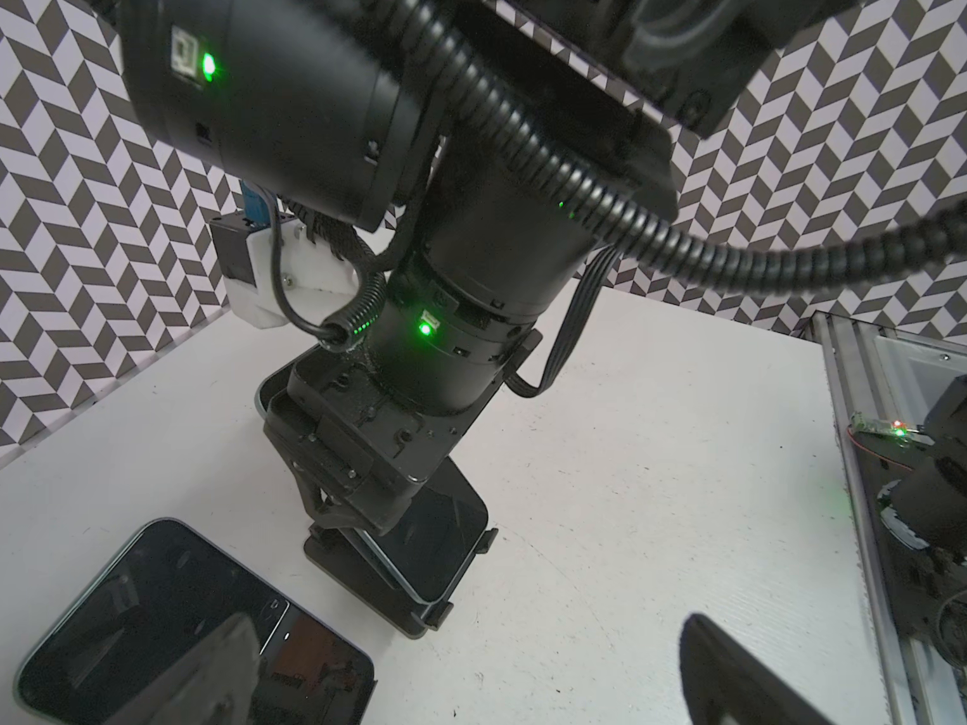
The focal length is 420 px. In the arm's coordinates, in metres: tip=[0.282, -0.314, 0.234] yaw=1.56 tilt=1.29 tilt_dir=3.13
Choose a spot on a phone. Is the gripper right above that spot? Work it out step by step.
Phone: at (170, 587)
Spot straight below the gripper: below the image
Gap right in the image ≈ -0.125 m
Gap up in the image ≈ 0.049 m
Image right, in the arm's axes = (cos(yaw), sin(yaw)) = (cos(1.56), sin(1.56)) = (0.011, 1.000)
Image up, in the arm's axes = (-sin(yaw), cos(yaw)) = (-1.000, 0.011)
Move = gap right × image right + gap up × image up = -0.125 × (0.011, 1.000) + 0.049 × (-1.000, 0.011) = (-0.050, -0.124) m
Goal = tip + move = (0.282, -0.314) + (-0.050, -0.124) = (0.232, -0.438) m
Length of the move = √((-0.050)² + (-0.124)²) = 0.134 m
Lined up (within 0.02 m)? 0.134 ≥ 0.02, so no
